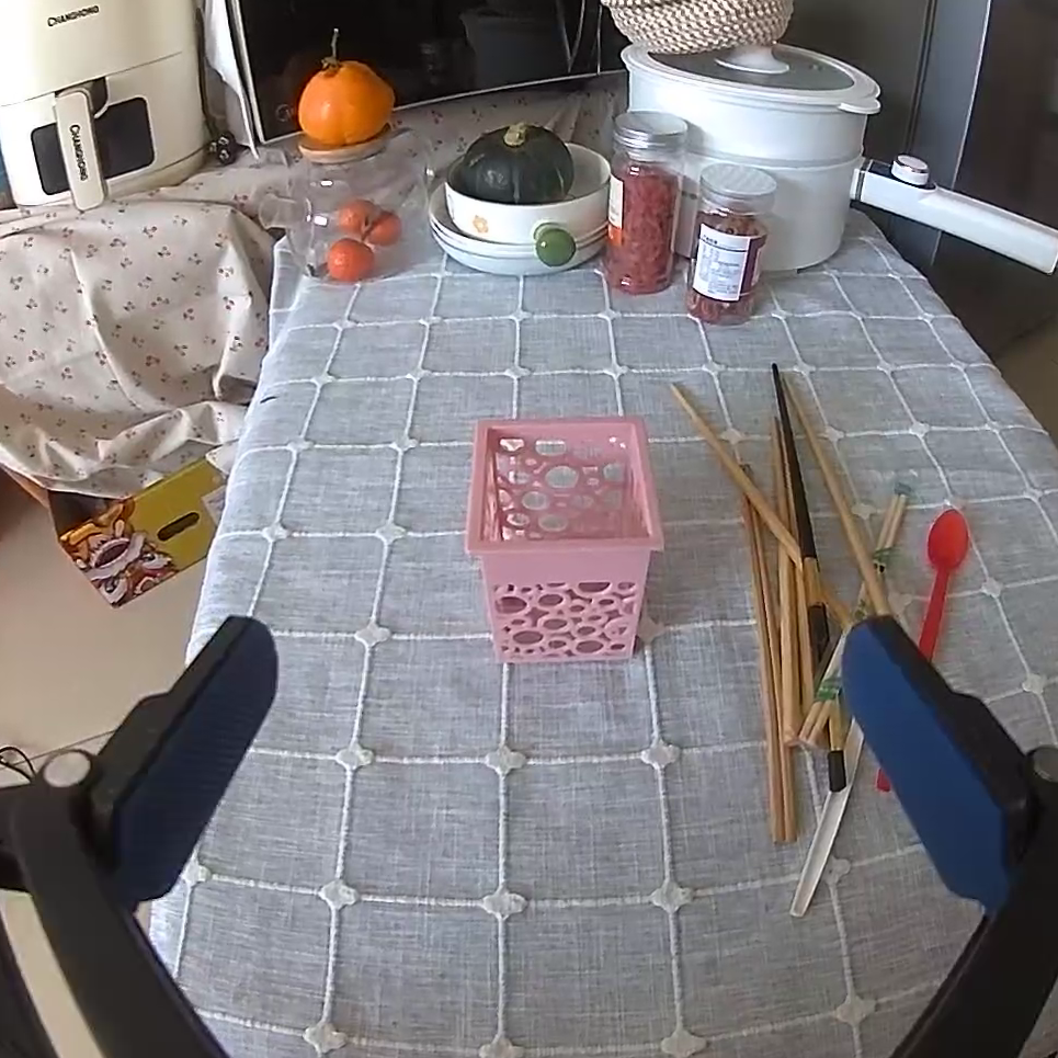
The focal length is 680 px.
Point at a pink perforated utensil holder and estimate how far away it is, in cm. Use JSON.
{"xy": [565, 508], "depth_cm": 33.4}
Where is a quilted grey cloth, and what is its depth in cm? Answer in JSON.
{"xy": [474, 888], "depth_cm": 23.6}
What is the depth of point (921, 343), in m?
0.506
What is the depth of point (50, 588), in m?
0.684
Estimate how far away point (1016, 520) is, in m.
0.369
